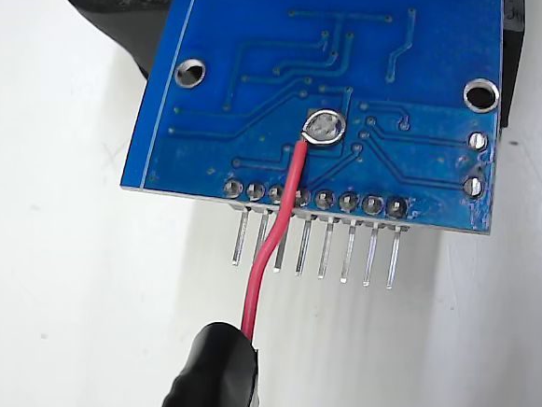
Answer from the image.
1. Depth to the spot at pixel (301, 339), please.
In camera coordinates, the spot at pixel (301, 339) has a depth of 209mm.
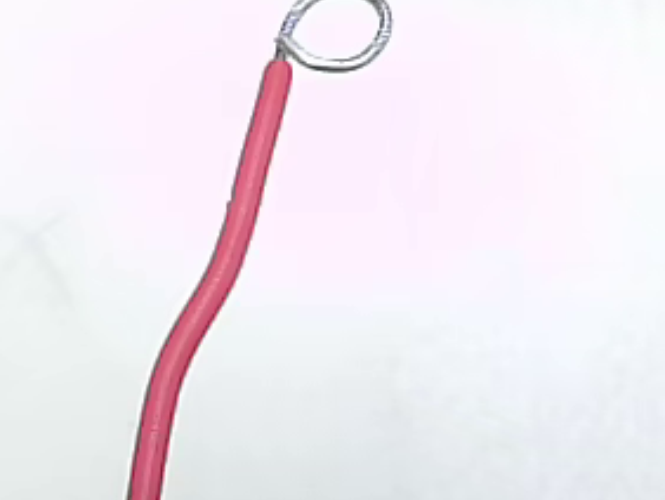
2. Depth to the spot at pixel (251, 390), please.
In camera coordinates, the spot at pixel (251, 390) has a depth of 242mm.
